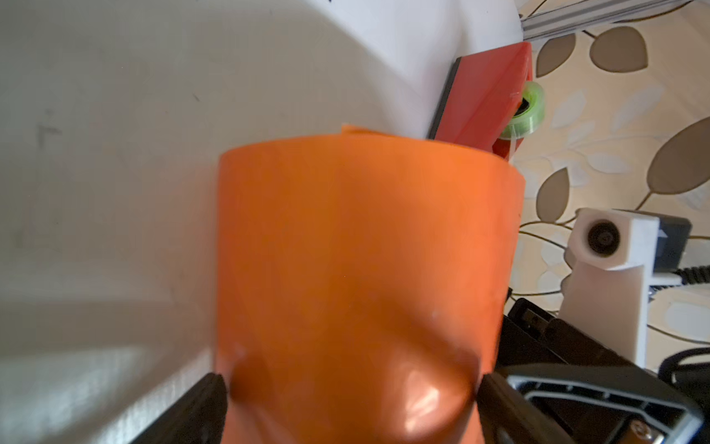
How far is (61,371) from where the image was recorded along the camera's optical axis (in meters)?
0.076

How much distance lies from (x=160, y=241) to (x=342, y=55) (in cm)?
12.7

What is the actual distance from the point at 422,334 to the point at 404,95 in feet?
0.596

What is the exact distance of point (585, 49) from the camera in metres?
0.573

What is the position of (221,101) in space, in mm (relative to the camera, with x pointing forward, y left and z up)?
(107, 51, 42)

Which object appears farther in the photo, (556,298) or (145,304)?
(556,298)

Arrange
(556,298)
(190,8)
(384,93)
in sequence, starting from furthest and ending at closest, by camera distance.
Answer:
(556,298)
(384,93)
(190,8)

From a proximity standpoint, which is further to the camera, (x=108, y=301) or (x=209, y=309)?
(x=209, y=309)

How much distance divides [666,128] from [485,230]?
2.261 feet

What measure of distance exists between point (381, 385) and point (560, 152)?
0.702 meters

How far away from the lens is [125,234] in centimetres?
8.6

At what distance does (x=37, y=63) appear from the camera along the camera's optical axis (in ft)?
0.231

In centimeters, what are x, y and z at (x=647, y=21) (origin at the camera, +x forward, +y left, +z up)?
(51.8, -53.1, 34.0)

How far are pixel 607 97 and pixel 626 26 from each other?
0.118m

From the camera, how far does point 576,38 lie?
581 millimetres

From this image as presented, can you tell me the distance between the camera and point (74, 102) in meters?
0.076

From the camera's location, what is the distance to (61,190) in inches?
2.95

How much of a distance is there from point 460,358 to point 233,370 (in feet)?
0.237

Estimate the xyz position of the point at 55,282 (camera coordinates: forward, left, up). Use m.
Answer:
(0.075, 0.082, -0.016)

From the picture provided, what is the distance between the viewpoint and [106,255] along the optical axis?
0.272 feet

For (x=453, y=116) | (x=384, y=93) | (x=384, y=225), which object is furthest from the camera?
(x=453, y=116)

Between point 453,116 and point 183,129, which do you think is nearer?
point 183,129

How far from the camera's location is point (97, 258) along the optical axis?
0.082m
